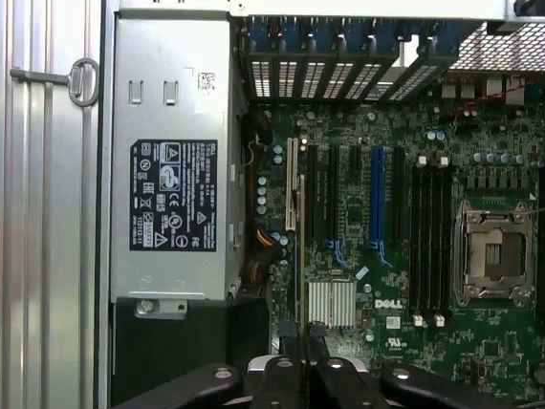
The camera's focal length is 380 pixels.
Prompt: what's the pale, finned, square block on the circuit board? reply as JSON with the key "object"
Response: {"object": "heatsink"}

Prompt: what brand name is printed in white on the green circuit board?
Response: DELL

Prompt: When you look at this photo, can you tell me which of the two, the CPU socket at pixel (494, 254) or the surface at (100, 355), is positioned farther away from the camera that took it?
Response: the CPU socket at pixel (494, 254)

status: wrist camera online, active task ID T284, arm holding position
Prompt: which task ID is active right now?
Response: The active task ID is T284.

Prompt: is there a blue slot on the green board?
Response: Yes, there is

